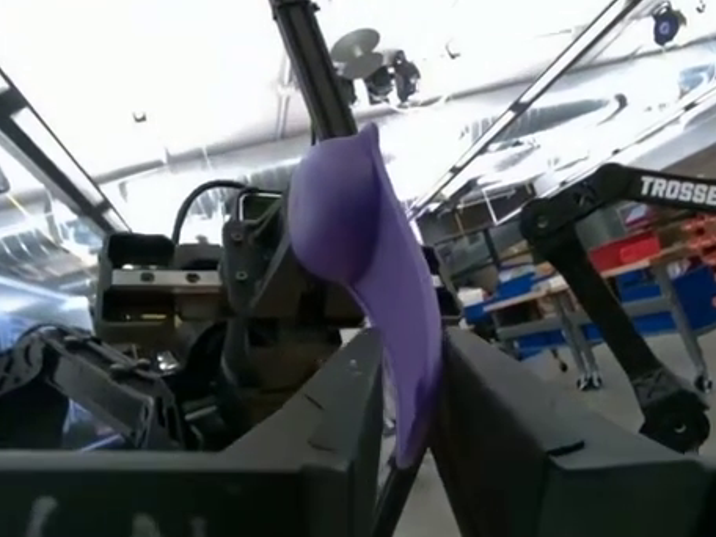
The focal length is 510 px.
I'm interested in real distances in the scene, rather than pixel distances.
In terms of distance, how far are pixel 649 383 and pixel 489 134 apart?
15.056 feet

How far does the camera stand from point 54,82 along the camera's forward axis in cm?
281.1

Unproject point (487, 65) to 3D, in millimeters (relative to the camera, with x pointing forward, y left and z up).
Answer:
(4203, -1073, 1686)

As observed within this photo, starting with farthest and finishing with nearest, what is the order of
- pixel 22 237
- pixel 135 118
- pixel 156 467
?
1. pixel 22 237
2. pixel 135 118
3. pixel 156 467

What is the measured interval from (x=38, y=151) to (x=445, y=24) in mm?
2677

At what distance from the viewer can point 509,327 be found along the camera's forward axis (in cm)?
515.0

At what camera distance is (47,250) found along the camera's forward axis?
400.5cm

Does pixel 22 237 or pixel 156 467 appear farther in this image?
pixel 22 237

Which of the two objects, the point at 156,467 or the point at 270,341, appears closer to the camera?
the point at 156,467

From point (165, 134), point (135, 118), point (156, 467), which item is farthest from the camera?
point (165, 134)

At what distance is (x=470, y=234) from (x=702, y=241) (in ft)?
8.524

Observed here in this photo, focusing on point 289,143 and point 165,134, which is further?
point 289,143

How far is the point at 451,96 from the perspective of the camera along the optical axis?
442.6 cm

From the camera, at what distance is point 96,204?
328.2cm

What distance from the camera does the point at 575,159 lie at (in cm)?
529.4

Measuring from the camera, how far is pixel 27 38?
2.504m

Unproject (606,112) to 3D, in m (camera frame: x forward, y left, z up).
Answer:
(5.200, -2.565, 1.610)

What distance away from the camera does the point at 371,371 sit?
84 millimetres

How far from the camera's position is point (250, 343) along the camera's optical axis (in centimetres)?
25.2

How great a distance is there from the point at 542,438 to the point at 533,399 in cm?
1.1

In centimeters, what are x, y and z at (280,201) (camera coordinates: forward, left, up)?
(22.1, 3.4, 2.9)

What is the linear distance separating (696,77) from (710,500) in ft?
20.908

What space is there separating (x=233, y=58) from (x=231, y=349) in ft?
10.681
